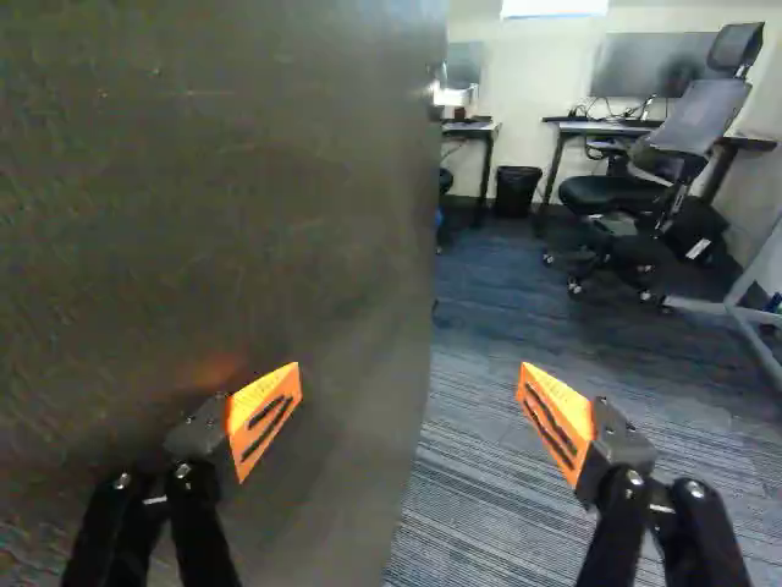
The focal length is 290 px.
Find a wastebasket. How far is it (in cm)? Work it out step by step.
Pixel: (517, 193)
Edge pixels: (516, 217), (519, 166)
Span in the image = sqrt((519 - 516)**2 + (217 - 166)**2) = 51 px
Actual span ~ 43.1 cm
Depth = focal length * actual span / span in the image = 290 * 43.1 / 51 = 245.1 cm
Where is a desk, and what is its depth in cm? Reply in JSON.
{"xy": [600, 125], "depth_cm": 199.1}
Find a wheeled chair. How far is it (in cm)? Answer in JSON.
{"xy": [617, 196], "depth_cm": 143.5}
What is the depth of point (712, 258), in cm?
192.7
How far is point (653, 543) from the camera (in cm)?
76.9
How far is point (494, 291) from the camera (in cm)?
175.3
